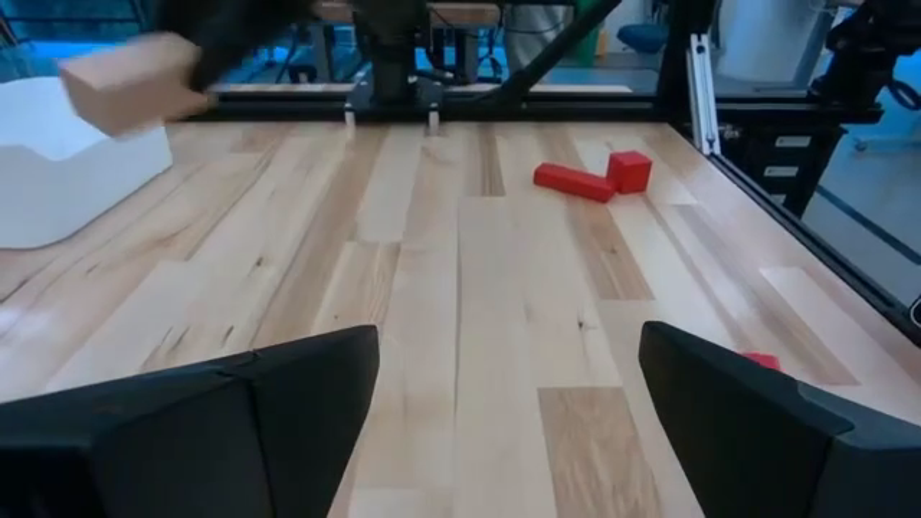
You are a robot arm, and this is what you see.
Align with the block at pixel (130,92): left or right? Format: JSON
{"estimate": "left"}
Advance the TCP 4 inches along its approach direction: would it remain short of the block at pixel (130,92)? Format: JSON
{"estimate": true}
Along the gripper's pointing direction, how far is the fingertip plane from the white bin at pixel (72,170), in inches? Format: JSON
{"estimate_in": 10.8}
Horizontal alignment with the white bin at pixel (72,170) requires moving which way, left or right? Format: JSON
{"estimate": "left"}
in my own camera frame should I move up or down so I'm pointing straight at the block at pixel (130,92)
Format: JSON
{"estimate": "up"}
